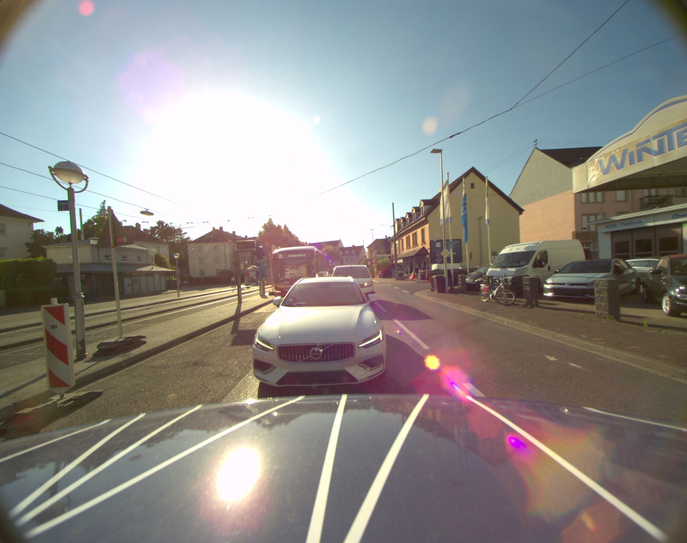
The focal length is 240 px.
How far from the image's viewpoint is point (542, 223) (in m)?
33.9

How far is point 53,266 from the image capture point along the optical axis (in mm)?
19980

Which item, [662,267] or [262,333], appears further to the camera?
[662,267]

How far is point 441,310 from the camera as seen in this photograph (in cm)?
988

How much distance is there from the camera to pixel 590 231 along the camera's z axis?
95.8 feet

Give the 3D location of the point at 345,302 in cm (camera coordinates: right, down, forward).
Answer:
(2, 63, 534)

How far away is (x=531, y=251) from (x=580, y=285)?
3056 mm

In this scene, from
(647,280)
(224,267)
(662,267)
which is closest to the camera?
(662,267)

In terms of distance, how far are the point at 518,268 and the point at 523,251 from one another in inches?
42.1

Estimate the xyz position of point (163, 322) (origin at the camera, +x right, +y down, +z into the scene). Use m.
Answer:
(-7.29, 1.93, 9.70)

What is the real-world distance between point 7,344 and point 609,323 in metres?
16.1

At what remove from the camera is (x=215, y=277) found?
48.9 meters

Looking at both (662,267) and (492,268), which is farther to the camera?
(492,268)

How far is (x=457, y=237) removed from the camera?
28.9 meters

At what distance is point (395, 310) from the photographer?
9.88 metres

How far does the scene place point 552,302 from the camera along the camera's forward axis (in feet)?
30.6

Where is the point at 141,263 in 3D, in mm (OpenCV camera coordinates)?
(-25264, -1376, 29974)

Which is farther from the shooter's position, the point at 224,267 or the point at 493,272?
the point at 224,267

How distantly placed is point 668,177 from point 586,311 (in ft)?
14.5

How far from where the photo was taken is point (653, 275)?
643 cm

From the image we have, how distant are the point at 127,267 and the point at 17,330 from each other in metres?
21.2

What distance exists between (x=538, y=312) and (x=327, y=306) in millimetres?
6779

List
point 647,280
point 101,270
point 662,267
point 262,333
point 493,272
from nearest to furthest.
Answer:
point 262,333
point 662,267
point 647,280
point 493,272
point 101,270
